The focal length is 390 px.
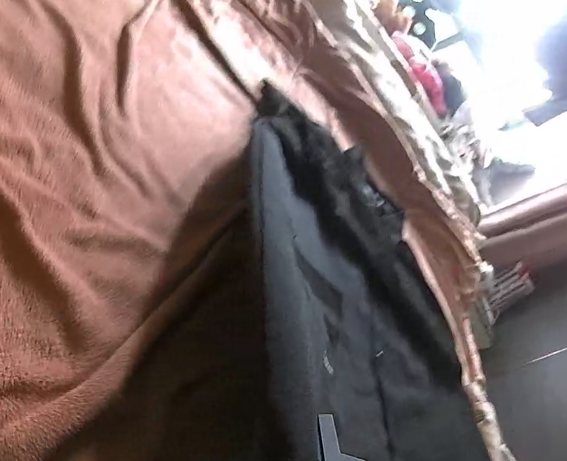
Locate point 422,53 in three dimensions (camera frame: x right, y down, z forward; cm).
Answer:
(66.8, -91.9, 173.1)

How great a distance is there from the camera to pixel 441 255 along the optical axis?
95.8 centimetres

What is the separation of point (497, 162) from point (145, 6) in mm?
2206

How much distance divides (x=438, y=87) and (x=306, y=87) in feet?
4.167

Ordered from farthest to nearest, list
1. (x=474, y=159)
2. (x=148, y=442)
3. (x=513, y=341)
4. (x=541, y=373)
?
(x=474, y=159) → (x=513, y=341) → (x=541, y=373) → (x=148, y=442)

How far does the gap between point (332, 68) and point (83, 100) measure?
2.280 ft

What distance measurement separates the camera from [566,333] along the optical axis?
1.541 metres

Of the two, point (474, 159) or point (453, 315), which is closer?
point (453, 315)

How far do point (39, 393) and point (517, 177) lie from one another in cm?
248.8

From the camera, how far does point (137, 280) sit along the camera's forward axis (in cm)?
19.0

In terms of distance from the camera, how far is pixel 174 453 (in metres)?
0.147

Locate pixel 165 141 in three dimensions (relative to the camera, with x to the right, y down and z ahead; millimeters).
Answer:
(-84, -67, 271)

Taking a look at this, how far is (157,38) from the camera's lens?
13.67 inches

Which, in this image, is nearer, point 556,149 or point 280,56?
point 280,56

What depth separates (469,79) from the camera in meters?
2.253

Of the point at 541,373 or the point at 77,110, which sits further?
the point at 541,373

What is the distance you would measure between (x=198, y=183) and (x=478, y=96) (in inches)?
102.66

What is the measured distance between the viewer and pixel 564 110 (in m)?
1.737

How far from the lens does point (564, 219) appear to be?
1640mm

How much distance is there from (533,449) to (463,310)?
0.951 metres

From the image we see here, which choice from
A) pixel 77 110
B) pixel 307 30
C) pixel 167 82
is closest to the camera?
pixel 77 110

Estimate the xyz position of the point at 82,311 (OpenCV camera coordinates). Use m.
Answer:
(-0.088, 0.031, 0.151)

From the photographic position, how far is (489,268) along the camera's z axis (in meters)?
1.645
